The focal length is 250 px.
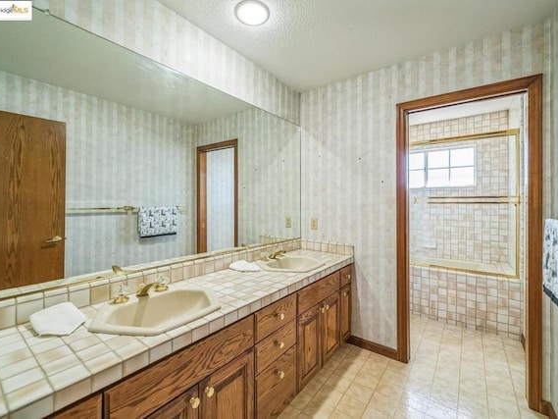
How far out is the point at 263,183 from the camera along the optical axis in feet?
7.74

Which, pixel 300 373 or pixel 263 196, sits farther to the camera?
pixel 263 196

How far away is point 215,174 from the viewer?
1.93m

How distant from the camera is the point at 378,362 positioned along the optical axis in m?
2.03

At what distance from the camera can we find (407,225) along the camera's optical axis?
6.65 feet

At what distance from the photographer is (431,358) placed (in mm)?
2067

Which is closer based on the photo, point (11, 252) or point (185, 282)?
point (11, 252)

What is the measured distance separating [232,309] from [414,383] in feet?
5.13

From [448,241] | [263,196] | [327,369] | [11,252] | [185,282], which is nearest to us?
[11,252]

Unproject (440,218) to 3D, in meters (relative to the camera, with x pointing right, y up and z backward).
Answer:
(2.40, -0.13, -3.70)

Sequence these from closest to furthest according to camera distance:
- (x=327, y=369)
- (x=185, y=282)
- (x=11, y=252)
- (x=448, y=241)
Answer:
1. (x=11, y=252)
2. (x=185, y=282)
3. (x=327, y=369)
4. (x=448, y=241)

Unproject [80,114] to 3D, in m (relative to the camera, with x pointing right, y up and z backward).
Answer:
(-0.94, 0.45, -1.22)

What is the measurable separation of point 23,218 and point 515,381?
3091mm

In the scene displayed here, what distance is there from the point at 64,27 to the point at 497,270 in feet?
13.8

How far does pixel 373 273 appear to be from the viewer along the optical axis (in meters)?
2.18

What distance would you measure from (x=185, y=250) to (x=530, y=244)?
222cm

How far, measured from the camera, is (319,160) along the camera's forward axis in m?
2.47

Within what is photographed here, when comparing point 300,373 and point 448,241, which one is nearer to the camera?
point 300,373

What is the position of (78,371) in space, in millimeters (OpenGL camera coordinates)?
(-552, -447, -713)

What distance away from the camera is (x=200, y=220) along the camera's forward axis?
179 cm

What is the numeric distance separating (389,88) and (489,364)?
235cm

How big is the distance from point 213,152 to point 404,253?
5.56 ft

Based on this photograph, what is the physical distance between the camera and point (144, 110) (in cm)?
149
